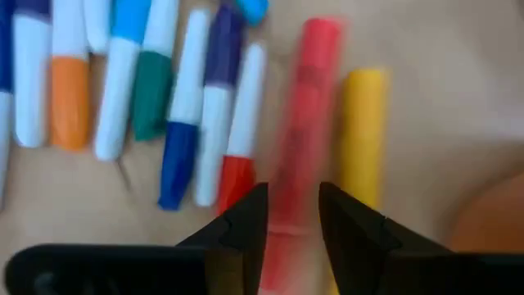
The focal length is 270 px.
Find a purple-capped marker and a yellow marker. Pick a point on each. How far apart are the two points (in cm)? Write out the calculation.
Purple-capped marker: pixel (226, 31), depth ≈ 11.4 cm
Yellow marker: pixel (361, 150), depth ≈ 11.5 cm
Offset in the image plane ≈ 7.8 cm
Depth offset = 11.5 - 11.4 = 0.1 cm
Straight-line distance = √(offset in the image plane² + depth offset²) = √(7.8² + 0.1²) = 7.8 cm
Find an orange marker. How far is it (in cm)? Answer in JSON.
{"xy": [70, 65], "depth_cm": 10.4}
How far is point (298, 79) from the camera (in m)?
0.118
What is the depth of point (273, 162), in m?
0.121
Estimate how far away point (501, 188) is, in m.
0.134
